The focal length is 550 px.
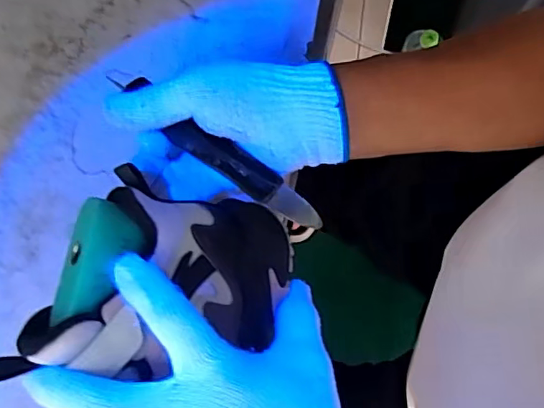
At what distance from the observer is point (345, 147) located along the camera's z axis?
1.217 feet

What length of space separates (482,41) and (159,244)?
25.8 centimetres

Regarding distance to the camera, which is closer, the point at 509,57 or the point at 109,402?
the point at 109,402

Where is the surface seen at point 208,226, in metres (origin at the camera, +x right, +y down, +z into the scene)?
(-0.040, 0.014, 0.355)

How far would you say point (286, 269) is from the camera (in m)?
0.378

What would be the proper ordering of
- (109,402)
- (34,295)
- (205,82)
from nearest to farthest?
(109,402)
(205,82)
(34,295)

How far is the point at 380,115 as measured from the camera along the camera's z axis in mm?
366

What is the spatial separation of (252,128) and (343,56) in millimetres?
439

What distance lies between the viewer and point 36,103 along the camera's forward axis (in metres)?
0.467

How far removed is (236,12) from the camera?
1.525ft

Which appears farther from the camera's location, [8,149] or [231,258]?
[8,149]

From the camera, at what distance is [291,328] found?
1.155 feet

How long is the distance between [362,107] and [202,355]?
0.619 feet

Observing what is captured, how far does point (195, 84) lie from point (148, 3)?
0.169m

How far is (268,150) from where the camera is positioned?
1.206 feet

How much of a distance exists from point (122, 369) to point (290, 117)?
0.182 metres

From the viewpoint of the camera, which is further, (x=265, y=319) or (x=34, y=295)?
(x=34, y=295)

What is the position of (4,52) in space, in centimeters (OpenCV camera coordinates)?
(-22.7, -13.1, 47.8)

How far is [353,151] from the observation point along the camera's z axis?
15.07 inches

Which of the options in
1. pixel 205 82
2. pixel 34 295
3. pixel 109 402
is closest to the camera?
pixel 109 402

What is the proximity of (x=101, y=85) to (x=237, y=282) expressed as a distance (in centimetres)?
22.4

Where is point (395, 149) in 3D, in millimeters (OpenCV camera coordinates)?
(89, -39, 383)

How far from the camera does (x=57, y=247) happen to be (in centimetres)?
44.9
